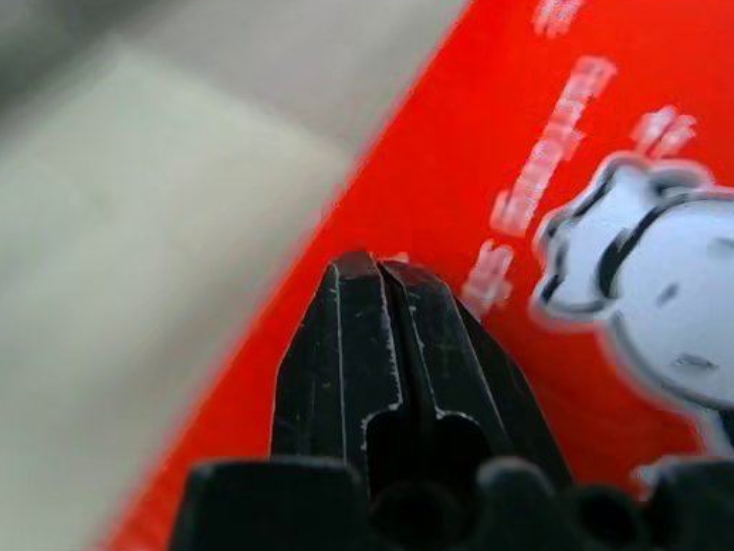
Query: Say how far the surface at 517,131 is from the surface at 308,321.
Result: About 3 inches.
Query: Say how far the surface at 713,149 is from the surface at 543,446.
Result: About 3 inches.
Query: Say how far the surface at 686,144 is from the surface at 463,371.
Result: About 3 inches.
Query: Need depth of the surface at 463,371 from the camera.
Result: About 3 inches.
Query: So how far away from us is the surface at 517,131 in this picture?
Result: About 5 inches.
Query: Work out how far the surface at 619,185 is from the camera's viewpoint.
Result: About 4 inches.
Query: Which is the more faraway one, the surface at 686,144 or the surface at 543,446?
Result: The surface at 686,144.
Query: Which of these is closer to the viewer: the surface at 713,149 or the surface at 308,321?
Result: The surface at 308,321.
